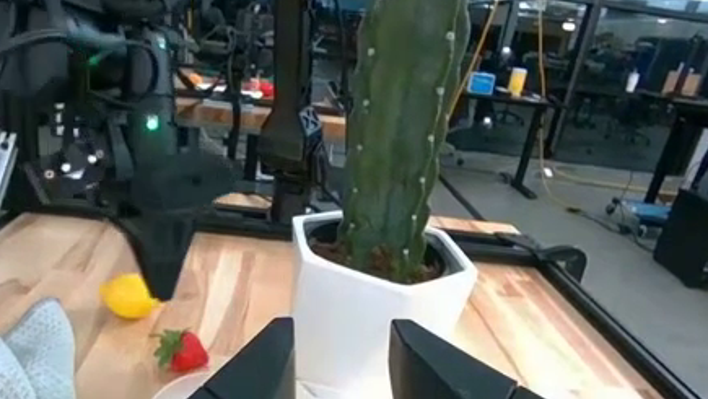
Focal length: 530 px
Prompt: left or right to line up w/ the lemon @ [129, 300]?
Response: Left

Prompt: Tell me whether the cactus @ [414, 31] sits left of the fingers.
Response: No

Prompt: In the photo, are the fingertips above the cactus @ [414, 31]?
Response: No

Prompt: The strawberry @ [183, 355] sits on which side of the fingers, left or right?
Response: Left

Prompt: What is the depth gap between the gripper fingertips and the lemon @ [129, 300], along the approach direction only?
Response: 35.5 centimetres

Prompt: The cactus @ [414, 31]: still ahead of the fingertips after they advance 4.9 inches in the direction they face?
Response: Yes

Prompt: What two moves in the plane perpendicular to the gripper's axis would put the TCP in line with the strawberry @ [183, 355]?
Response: 11.2 centimetres to the left, then 18.1 centimetres down

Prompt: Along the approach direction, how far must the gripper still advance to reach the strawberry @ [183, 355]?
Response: 28.7 centimetres

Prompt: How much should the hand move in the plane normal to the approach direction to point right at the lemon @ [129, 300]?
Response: 17.6 centimetres to the left, then 16.2 centimetres down

